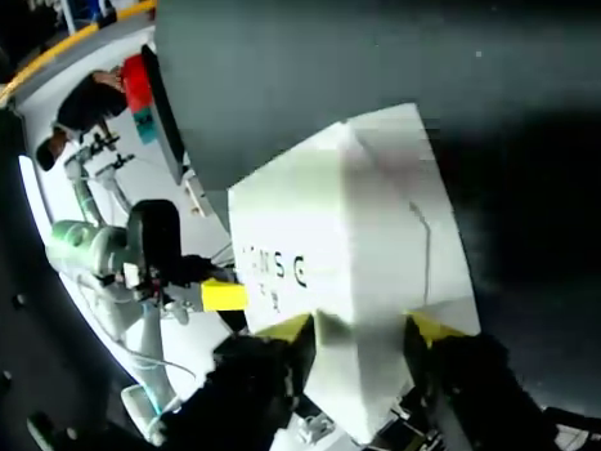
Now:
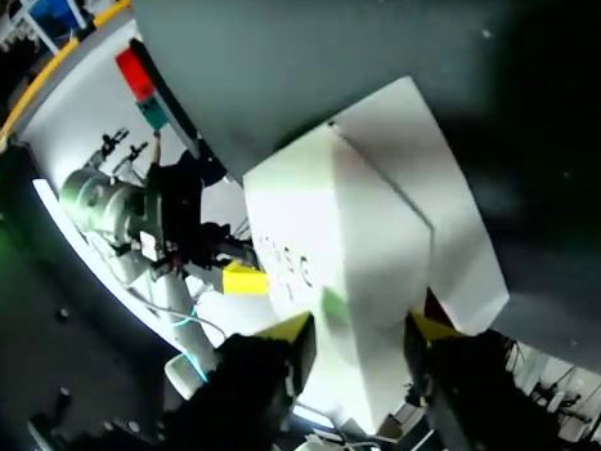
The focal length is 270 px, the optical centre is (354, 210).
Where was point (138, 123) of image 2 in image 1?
[129, 133]
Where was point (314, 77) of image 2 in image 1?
[320, 96]
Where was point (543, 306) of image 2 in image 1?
[524, 343]
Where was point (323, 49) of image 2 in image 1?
[335, 67]
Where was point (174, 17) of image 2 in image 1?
[195, 24]
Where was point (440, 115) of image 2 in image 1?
[436, 134]
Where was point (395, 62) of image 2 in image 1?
[401, 82]
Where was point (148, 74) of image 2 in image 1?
[151, 86]
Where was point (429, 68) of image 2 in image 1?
[431, 88]
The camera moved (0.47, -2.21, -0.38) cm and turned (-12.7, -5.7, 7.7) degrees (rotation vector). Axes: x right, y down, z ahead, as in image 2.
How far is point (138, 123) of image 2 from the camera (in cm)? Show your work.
Same point in image 1: (129, 133)
Lens distortion: too large to triangulate
Estimated depth ≈ 211.9 cm
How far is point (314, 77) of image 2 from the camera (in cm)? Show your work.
Same point in image 1: (320, 96)
Lens distortion: too large to triangulate
Estimated depth ≈ 13.3 cm
